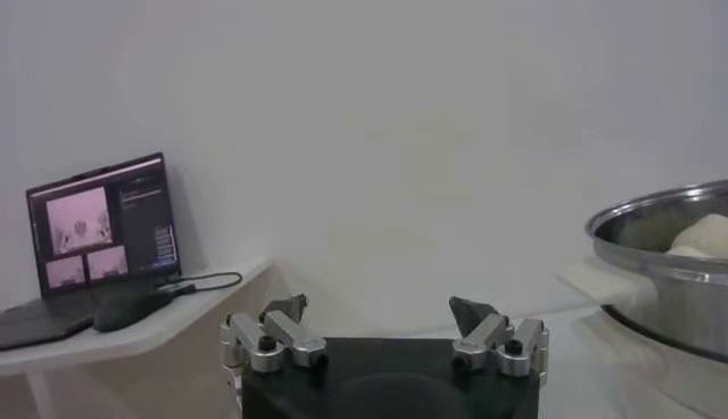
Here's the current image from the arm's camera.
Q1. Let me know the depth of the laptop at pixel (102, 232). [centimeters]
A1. 79.5 cm or so.

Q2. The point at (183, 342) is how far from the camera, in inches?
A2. Maybe 32.5 in.

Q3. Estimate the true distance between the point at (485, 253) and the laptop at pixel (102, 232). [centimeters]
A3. Roughly 79.1 cm in a straight line.

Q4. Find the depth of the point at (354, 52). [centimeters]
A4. Roughly 69.3 cm.

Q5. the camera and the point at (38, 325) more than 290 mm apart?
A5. Yes.

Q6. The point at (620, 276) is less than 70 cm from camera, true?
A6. Yes.

